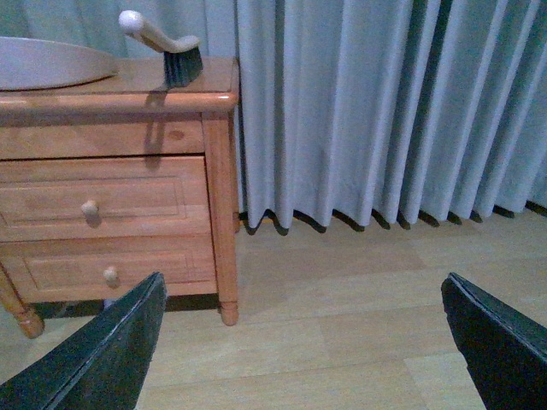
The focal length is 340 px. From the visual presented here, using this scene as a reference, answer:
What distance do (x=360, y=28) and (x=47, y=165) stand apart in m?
0.687

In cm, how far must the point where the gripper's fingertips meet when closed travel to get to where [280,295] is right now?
76.0

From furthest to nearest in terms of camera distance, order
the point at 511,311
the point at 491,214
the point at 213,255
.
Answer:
the point at 491,214 → the point at 213,255 → the point at 511,311

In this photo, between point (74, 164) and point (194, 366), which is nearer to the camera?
point (74, 164)

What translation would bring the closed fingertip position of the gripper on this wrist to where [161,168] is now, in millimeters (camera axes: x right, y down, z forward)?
(-182, -85, 427)

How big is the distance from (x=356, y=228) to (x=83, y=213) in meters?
0.782

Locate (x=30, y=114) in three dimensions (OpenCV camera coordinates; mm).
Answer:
(-331, -129, 459)

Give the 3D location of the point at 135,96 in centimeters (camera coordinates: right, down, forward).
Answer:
(-18.7, -15.2, 45.8)

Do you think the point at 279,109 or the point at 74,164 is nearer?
the point at 74,164

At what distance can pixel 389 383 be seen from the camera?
0.643 metres

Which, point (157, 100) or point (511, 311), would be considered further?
point (157, 100)

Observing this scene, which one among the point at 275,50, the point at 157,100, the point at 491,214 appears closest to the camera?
the point at 157,100

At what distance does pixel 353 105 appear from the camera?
853mm

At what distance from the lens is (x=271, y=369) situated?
0.664 metres

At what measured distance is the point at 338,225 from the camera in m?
1.092

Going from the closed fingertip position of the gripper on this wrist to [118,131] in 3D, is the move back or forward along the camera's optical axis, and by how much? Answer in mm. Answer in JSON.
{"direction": "forward", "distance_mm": 388}

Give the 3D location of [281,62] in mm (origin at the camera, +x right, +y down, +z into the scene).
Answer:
(18, -331, 769)

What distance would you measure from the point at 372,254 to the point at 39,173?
0.809 meters

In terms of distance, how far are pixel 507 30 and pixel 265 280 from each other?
822 millimetres

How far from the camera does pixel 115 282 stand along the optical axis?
2.067 ft

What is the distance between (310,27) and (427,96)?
333 mm

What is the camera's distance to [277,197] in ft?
3.046

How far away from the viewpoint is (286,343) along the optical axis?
71.6 centimetres

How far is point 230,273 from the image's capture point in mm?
645

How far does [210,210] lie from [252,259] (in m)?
0.412

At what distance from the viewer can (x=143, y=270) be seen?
24.54 inches

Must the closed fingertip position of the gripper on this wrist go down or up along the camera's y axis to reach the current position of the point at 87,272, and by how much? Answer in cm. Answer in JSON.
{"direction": "down", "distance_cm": 9.3}
